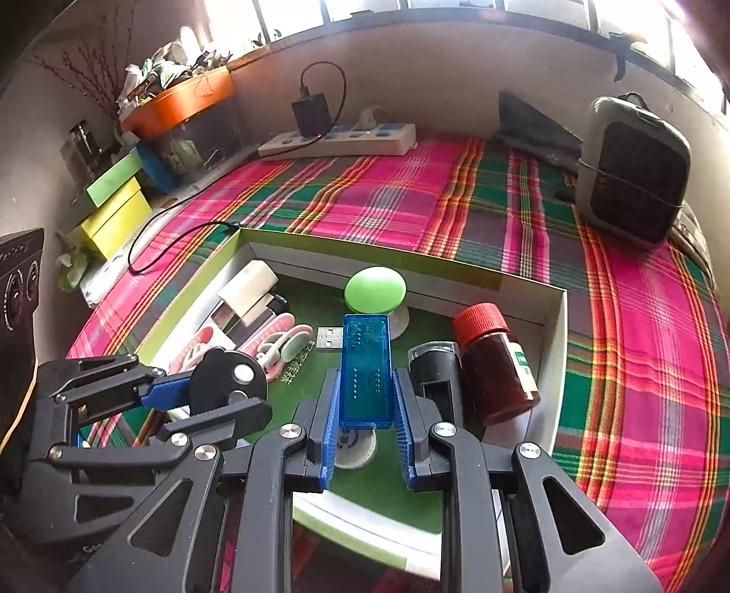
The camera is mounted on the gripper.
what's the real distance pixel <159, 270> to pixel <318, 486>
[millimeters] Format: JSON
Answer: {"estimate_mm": 337}
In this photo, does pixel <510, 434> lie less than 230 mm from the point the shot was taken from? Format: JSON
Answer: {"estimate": true}
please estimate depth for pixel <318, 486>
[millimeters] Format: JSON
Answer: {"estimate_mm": 65}
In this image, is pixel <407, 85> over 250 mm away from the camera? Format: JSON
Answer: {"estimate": true}
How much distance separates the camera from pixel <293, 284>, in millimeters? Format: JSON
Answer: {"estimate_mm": 211}
